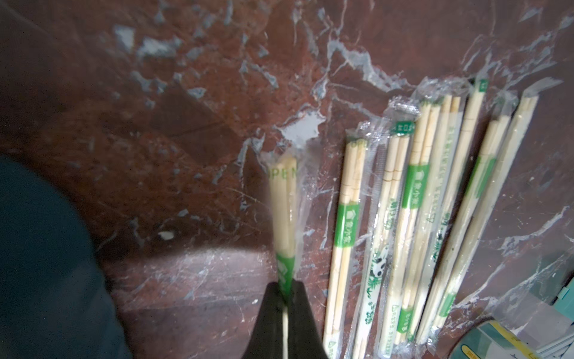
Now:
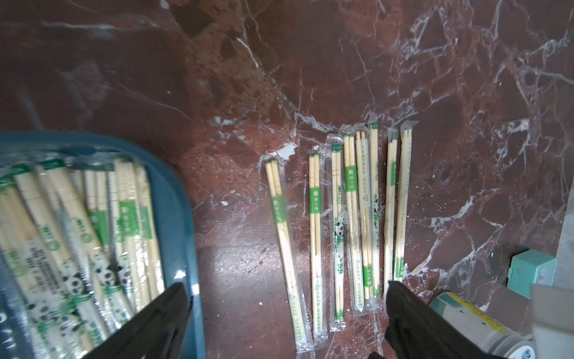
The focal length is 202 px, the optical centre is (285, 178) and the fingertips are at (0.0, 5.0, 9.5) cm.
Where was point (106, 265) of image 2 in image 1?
out of view
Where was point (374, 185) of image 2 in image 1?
[450, 197]
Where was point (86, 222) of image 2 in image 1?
out of view
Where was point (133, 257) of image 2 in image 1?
out of view
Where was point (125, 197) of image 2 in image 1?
out of view
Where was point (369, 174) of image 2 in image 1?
[447, 179]
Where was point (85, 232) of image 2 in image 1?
out of view
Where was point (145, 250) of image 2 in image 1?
out of view
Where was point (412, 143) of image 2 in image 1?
[529, 125]
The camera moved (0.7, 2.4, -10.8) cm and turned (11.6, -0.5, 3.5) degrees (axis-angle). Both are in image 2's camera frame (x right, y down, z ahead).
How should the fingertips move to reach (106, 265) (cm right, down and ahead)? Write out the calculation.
Match in image 1: out of view, so can't triangulate
Depth by eye: about 16.2 cm
Right of the camera: about -14.5 cm
Down from the camera: about 6.6 cm
From the fingertips = (right, down, depth) - fingertips = (-14.5, 6.6, 16.2) - (0.0, 5.0, 9.5) = (-14.5, 1.6, 6.7) cm
If I closed now, would that point be between the fingertips? no
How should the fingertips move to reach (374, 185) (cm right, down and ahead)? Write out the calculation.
Match in image 1: (450, 197)
Lens distortion: small
Corrected for the turn = (450, 197) rotated by (-11.6, 0.5, -3.5) degrees = (461, 229)
Disparity in x = 461 - 374 = 87 px
Pixels from centre = 461 - 285 = 176 px
Depth = (focal length * move right - pixels from centre * move ahead) / disparity = (202 * 0.7 - 176 * (-10.8)) / 87 = (141.4 - (-1900.8)) / 87 = 2042.2 / 87 = 23.5 cm
Right of the camera: about 10.2 cm
Down from the camera: about 0.7 cm
From the fingertips = (right, down, depth) - fingertips = (10.2, 0.7, 23.5) - (0.0, 5.0, 9.5) = (10.2, -4.3, 14.0) cm
If I closed now, would that point be between the fingertips? no
